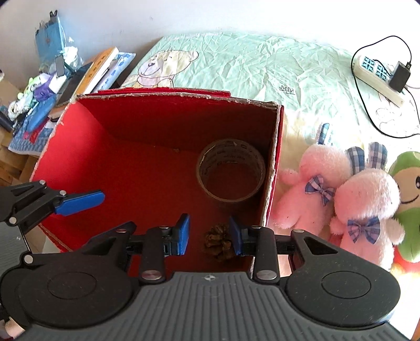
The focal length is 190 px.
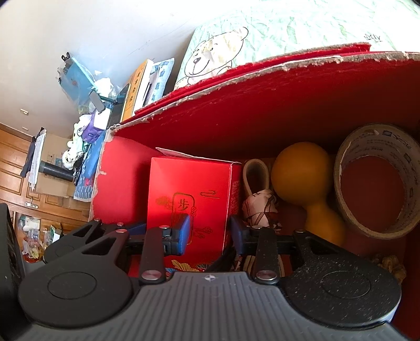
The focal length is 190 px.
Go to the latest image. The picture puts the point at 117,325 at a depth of 32 mm.
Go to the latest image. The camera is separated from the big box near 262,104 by 121 mm.
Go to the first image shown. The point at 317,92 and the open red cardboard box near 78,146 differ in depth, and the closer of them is the open red cardboard box near 78,146.
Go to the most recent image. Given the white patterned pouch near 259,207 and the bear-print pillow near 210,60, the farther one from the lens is the bear-print pillow.
